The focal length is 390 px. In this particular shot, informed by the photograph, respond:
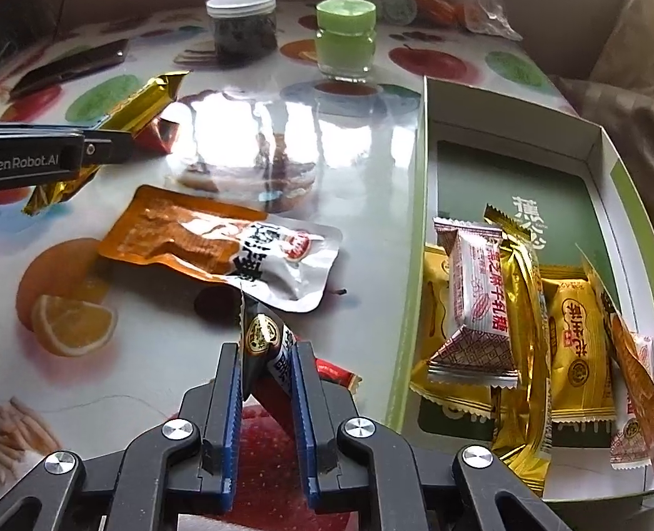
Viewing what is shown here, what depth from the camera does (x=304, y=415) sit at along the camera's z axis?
0.086m

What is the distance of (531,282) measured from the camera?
15.1 centimetres

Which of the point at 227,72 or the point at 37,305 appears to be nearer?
the point at 37,305

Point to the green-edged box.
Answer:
[412,228]

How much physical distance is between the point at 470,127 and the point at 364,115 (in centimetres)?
7.9

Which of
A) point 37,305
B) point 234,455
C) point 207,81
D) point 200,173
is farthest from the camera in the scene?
point 207,81

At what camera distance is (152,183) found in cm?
22.1

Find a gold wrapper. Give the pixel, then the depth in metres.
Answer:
(137,110), 0.187 metres

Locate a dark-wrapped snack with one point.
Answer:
(262, 334)

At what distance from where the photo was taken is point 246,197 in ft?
0.706

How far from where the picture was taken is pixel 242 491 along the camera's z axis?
12.4 cm

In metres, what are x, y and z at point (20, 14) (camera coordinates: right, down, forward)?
(-0.553, -0.482, 0.432)

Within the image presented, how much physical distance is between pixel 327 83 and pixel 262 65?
73 millimetres

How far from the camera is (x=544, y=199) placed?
0.720ft

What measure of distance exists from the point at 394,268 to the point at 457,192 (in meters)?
0.071

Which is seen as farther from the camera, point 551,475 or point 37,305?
point 37,305

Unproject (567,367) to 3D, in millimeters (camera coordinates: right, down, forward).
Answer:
(104, 43, 137)

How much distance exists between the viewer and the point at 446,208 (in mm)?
210

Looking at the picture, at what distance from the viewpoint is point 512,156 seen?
0.244 metres

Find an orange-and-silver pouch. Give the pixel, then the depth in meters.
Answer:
[219,247], 0.180 meters

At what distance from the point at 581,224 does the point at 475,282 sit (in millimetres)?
138
